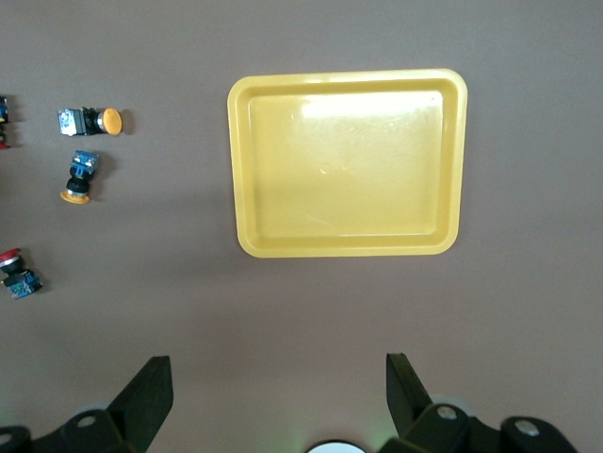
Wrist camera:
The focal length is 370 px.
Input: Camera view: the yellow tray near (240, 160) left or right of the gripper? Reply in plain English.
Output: The lateral correction needed for the yellow tray near (240, 160) is to the left.
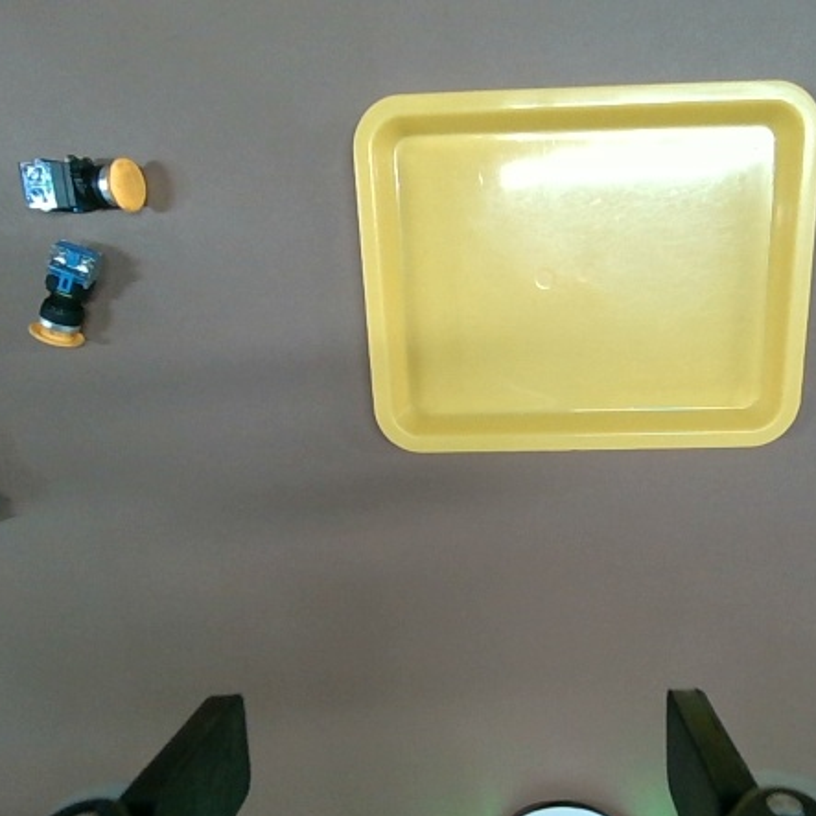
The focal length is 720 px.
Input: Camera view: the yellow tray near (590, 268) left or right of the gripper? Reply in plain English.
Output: The lateral correction needed for the yellow tray near (590, 268) is to the right.
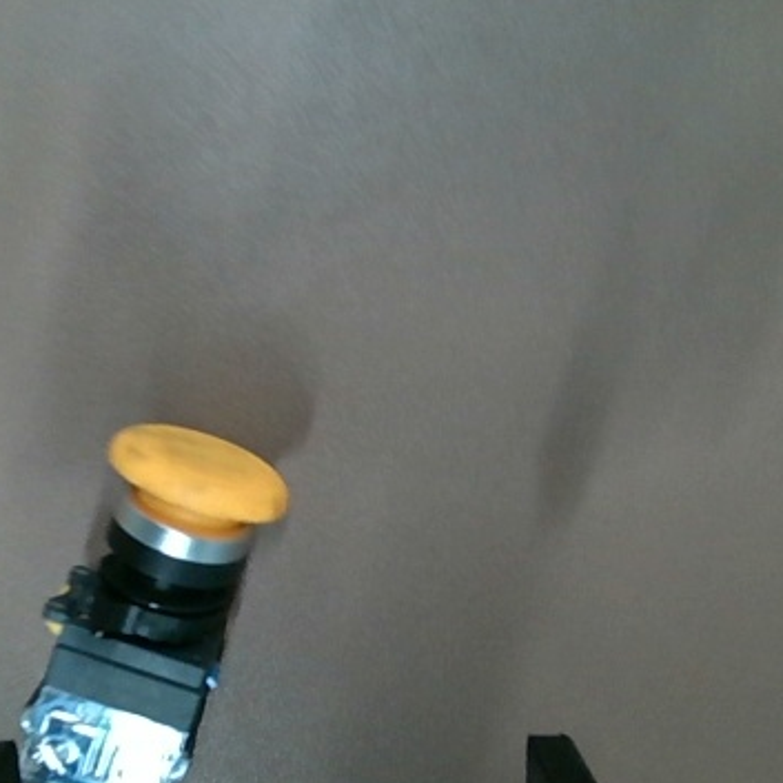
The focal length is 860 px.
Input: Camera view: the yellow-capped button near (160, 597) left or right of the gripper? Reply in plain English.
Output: The lateral correction needed for the yellow-capped button near (160, 597) is to the left.
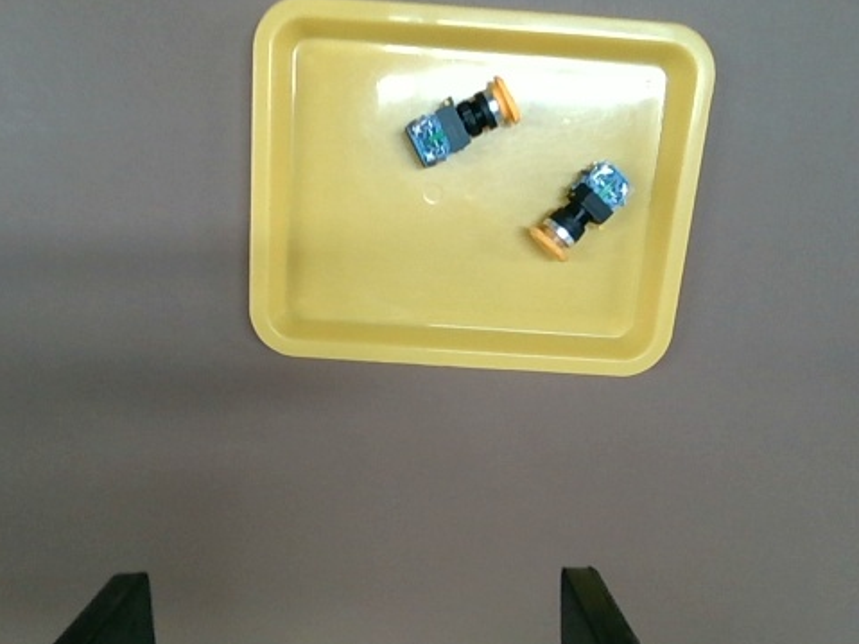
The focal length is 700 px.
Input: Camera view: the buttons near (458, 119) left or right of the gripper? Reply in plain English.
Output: The lateral correction needed for the buttons near (458, 119) is to the right.
